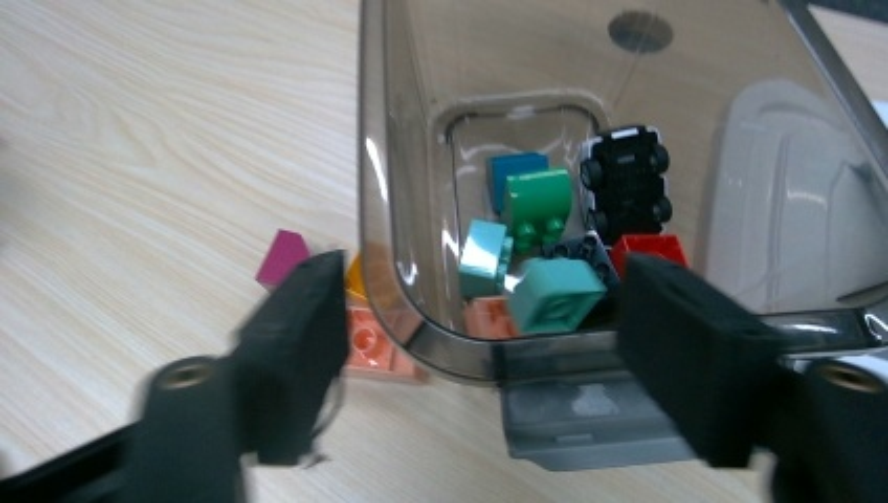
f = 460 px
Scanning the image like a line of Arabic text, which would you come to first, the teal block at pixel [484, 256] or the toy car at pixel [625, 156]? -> the toy car
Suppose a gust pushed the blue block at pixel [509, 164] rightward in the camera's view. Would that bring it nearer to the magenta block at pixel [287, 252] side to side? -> no
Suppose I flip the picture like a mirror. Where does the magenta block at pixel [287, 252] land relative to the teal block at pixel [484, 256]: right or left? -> right
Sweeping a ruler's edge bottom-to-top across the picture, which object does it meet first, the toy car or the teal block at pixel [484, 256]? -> the teal block
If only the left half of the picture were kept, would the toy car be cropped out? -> yes
